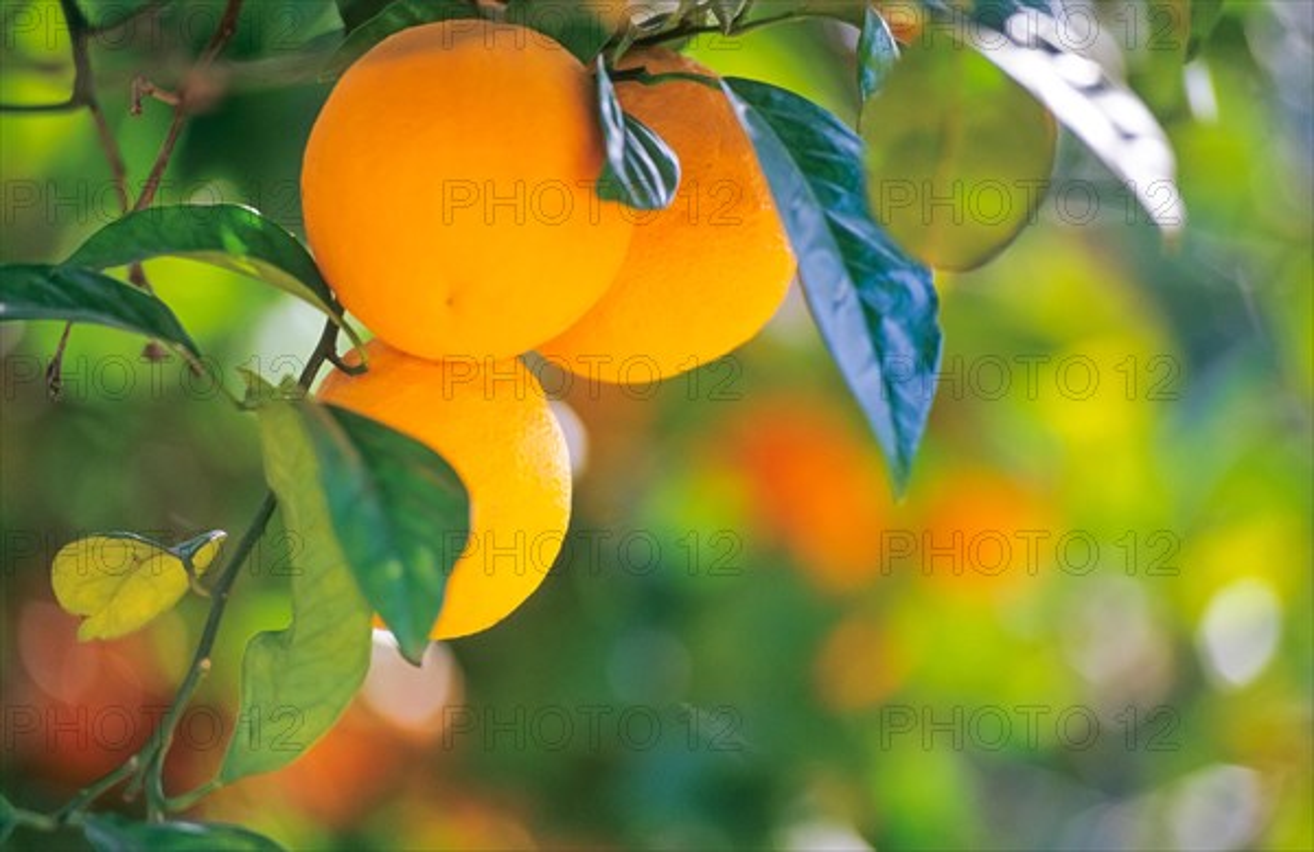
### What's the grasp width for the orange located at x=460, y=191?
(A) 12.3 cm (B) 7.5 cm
(B)

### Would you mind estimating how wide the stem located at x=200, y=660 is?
0.4 cm

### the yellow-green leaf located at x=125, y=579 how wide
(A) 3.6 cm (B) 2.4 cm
(B)

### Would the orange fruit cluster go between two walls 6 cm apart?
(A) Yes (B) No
(B)

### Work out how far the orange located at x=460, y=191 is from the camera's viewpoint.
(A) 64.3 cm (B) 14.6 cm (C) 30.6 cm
(A)

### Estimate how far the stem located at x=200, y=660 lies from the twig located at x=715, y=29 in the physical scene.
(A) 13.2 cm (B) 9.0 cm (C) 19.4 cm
(C)

